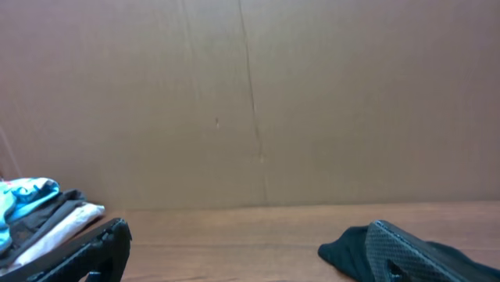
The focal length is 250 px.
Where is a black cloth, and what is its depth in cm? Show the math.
Pixel: (32, 226)
Edges: (28, 215), (44, 234)
Size in pixels = √((44 − 28)² + (234 − 215)²) = 25 px
Physical size ≈ 6.1 cm
Depth = focal length × physical size ÷ size in pixels = 250 × 6.1 ÷ 25 = 61.0 cm
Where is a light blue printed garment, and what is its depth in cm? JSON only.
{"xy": [25, 192], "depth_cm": 59.6}
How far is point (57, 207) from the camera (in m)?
0.655
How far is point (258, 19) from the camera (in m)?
0.579
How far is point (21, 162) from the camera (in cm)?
82.1
